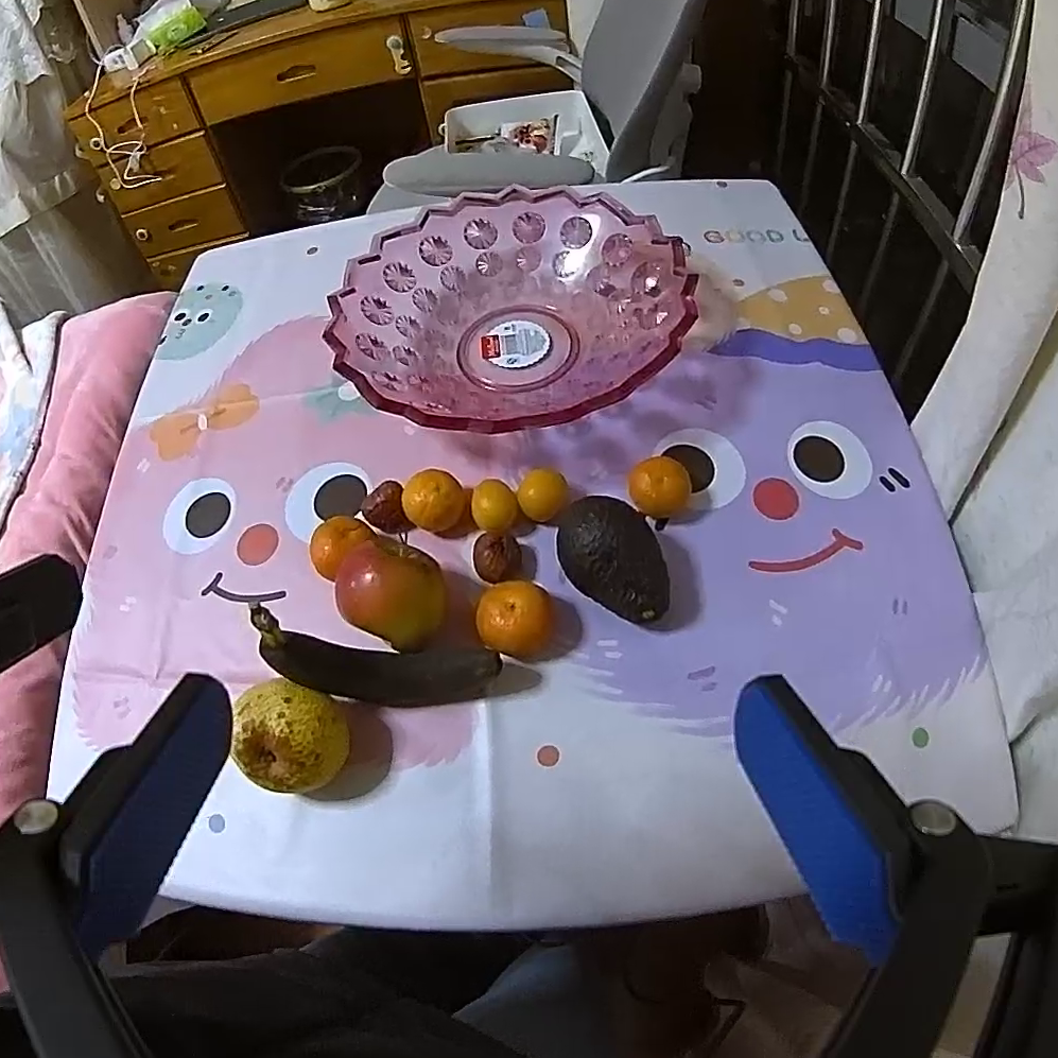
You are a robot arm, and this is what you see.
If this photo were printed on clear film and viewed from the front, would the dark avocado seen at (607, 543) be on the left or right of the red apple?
Right.

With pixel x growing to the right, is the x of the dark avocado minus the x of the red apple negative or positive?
Positive.

